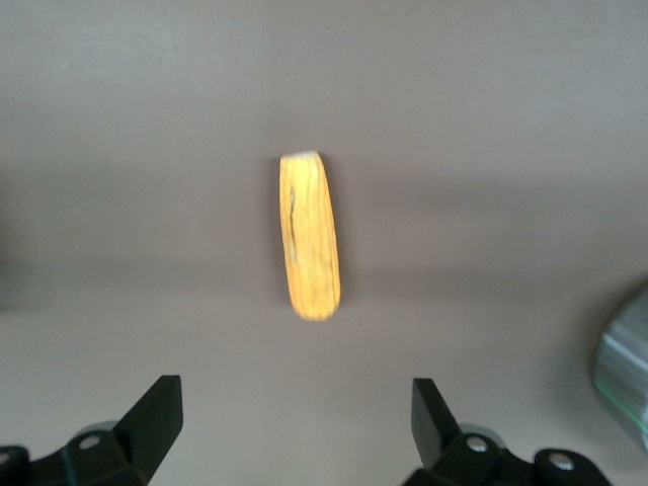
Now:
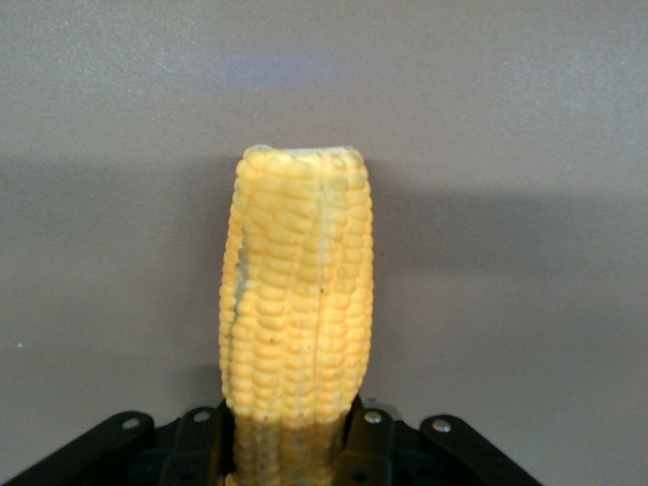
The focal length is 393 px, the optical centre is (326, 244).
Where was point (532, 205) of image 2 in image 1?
[393, 159]
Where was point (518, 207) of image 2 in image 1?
[387, 160]
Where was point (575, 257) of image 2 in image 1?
[414, 180]
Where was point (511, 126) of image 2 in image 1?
[381, 129]
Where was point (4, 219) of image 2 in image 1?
[190, 172]
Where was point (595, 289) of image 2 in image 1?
[424, 194]
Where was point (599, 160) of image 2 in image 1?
[418, 140]
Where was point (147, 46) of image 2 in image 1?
[243, 106]
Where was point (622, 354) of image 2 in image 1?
[440, 222]
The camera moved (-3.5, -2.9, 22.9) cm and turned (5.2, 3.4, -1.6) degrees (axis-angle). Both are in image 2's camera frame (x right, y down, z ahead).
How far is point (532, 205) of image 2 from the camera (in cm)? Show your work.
Match in image 1: (393, 159)
Lens distortion: small
Without the rotation = (393, 159) rotated by (-5.2, -3.4, 1.6) degrees = (370, 198)
Disparity in x = 370 - 532 = -162 px
Pixels from centre = 370 - 326 = 44 px
Depth = (focal length · move right - pixels from centre · move ahead) / disparity = (393 · (-3.5) - 44 · 22.9) / (-162) = (-1375.5 - 1007.6) / (-162) = -2383.1 / (-162) = 14.7 cm
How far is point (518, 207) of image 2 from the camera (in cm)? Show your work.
Match in image 1: (387, 160)
Lens distortion: small
Without the rotation = (387, 160) rotated by (-5.2, -3.4, 1.6) degrees = (364, 199)
Disparity in x = 364 - 518 = -154 px
Pixels from centre = 364 - 326 = 38 px
Depth = (focal length · move right - pixels from centre · move ahead) / disparity = (393 · (-3.5) - 38 · 22.9) / (-154) = (-1375.5 - 870.2) / (-154) = -2245.7 / (-154) = 14.6 cm
